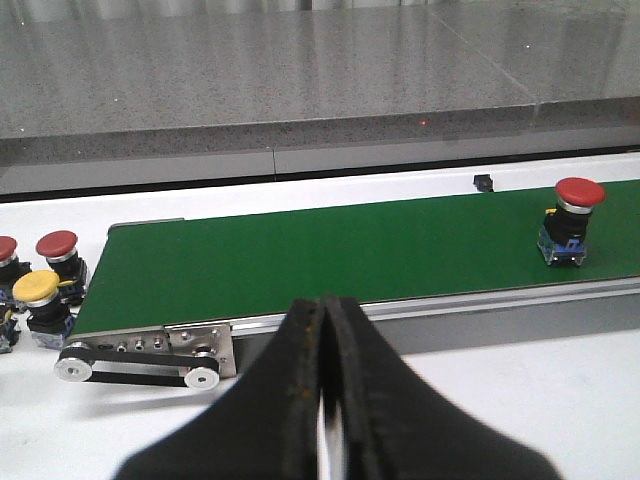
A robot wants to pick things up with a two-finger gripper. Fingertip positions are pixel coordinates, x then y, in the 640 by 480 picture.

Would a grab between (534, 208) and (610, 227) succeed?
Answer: Yes

